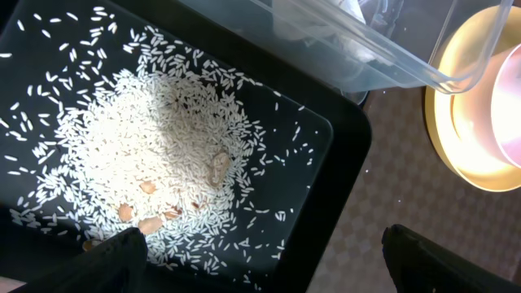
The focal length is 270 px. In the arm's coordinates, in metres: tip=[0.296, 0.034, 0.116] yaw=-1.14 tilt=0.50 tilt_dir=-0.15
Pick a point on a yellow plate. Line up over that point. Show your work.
Yellow plate: at (492, 175)
Spot straight below the gripper: (218, 182)
Gap right in the image ≈ 0.295 m
Gap up in the image ≈ -0.002 m
Image right, in the arm's axes = (cos(yaw), sin(yaw)) = (cos(-1.14), sin(-1.14)) = (0.418, -0.909)
Image up, in the arm's axes = (-sin(yaw), cos(yaw)) = (0.909, 0.418)
Move = gap right × image right + gap up × image up = 0.295 × (0.418, -0.909) + (-0.002) × (0.909, 0.418) = (0.121, -0.269) m
Goal = tip + move = (0.296, 0.034) + (0.121, -0.269) = (0.417, -0.235) m
Distance to move = √(0.121² + (-0.269)²) = 0.295 m
Lined up already (within 0.02 m)? 0.295 ≥ 0.02, so no
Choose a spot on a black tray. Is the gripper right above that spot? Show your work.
Black tray: at (167, 15)
Spot straight below the gripper: (218, 182)
Gap right in the image ≈ -0.037 m
Gap up in the image ≈ 0.120 m
Image right, in the arm's axes = (cos(yaw), sin(yaw)) = (cos(-1.14), sin(-1.14)) = (0.418, -0.909)
Image up, in the arm's axes = (-sin(yaw), cos(yaw)) = (0.909, 0.418)
Move = gap right × image right + gap up × image up = -0.037 × (0.418, -0.909) + 0.120 × (0.909, 0.418) = (0.094, 0.084) m
Goal = tip + move = (0.296, 0.034) + (0.094, 0.084) = (0.390, 0.118) m
Distance to move = √(0.094² + 0.084²) = 0.126 m
Lined up (within 0.02 m)? 0.126 ≥ 0.02, so no
